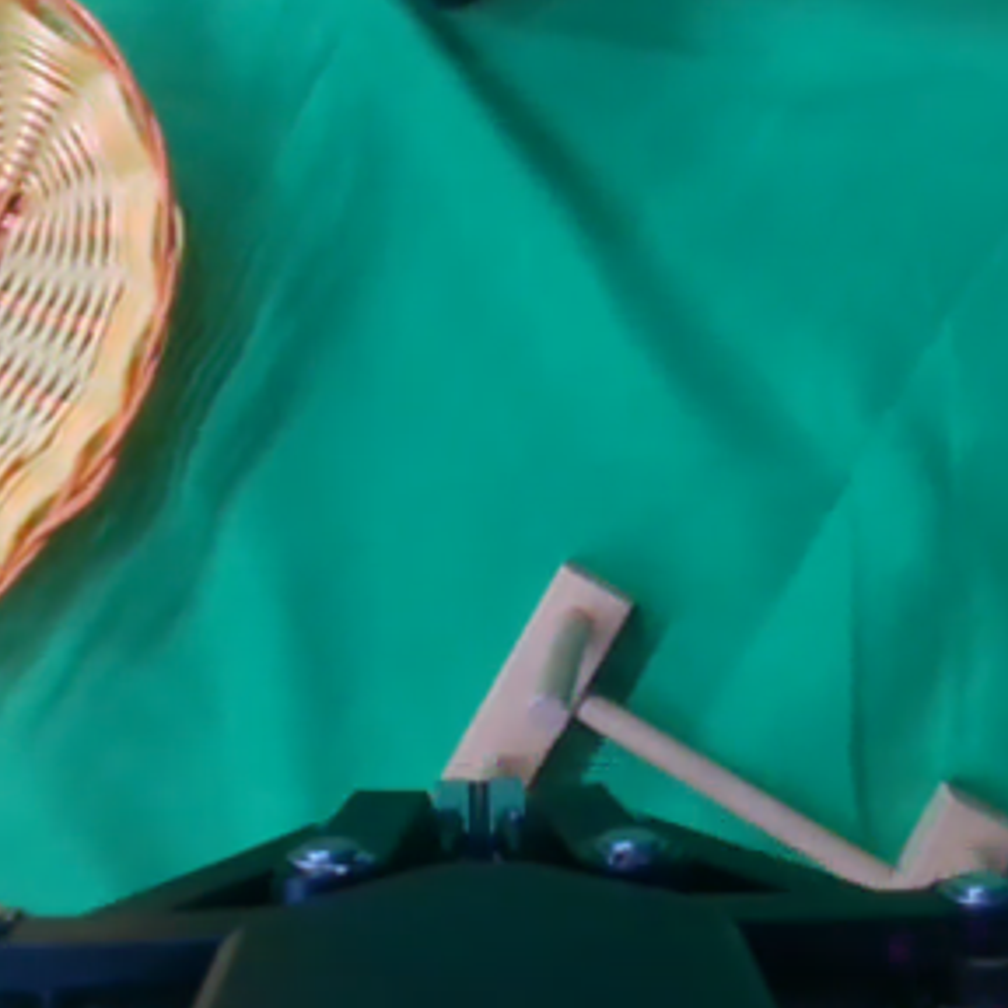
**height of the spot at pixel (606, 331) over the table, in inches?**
0.0

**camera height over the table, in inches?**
16.5

